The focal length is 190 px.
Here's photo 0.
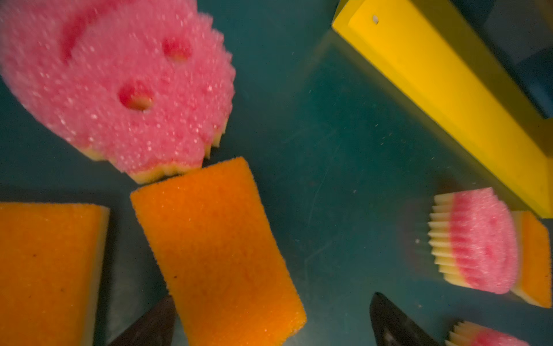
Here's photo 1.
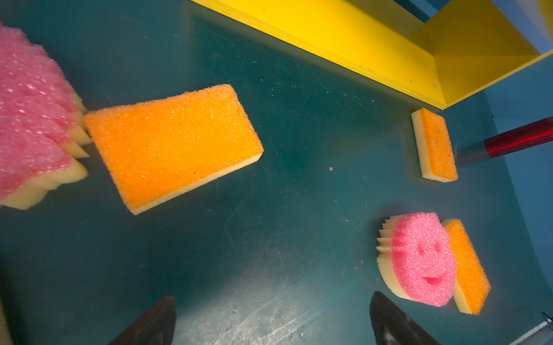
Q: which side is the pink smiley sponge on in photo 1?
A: right
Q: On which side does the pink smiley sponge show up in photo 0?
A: right
